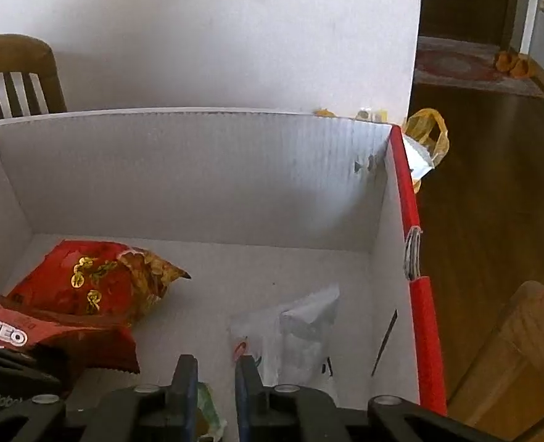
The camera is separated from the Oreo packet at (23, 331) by 181 mm.
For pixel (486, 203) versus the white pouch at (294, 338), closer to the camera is the white pouch at (294, 338).
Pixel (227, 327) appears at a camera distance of 283 mm.
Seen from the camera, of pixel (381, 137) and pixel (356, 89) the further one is pixel (356, 89).
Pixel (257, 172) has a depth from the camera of 292 mm.
